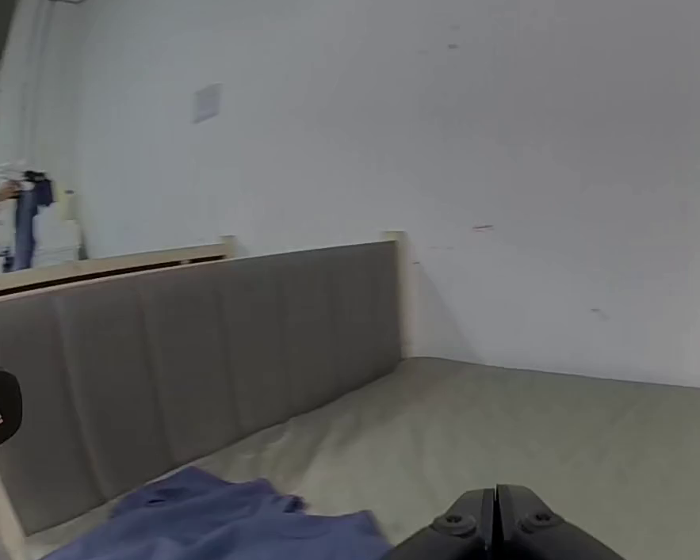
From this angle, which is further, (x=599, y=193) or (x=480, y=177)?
(x=480, y=177)

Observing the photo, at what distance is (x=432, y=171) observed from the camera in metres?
1.286

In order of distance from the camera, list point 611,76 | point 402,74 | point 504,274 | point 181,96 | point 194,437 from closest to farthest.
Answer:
point 194,437
point 611,76
point 504,274
point 402,74
point 181,96

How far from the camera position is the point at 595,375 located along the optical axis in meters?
1.042

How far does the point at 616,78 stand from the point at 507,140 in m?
0.336

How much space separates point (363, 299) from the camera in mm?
1212

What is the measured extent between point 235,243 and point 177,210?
21.85 inches

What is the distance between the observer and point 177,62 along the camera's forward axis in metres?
2.218

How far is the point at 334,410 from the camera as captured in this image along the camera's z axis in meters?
1.013

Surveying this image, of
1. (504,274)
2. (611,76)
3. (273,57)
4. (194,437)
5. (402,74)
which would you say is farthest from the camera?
(273,57)

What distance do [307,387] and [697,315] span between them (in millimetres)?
957

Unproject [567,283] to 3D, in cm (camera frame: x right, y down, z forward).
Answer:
(55.4, 0.8, 106.4)

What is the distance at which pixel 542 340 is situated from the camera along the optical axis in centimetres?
112.8

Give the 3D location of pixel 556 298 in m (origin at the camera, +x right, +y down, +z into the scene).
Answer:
(0.534, 0.047, 1.090)

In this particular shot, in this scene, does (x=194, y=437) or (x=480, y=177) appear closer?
(x=194, y=437)

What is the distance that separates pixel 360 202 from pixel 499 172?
0.489 metres

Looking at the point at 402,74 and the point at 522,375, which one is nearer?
the point at 522,375

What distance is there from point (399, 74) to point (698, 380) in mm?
1239

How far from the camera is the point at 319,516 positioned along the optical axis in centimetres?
60.9

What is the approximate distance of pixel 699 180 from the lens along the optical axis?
80.6 centimetres

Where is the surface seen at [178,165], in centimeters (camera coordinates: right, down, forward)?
(-91.1, -57.4, 224.4)

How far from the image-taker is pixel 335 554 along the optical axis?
518 millimetres

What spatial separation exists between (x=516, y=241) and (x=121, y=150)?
2.685 m
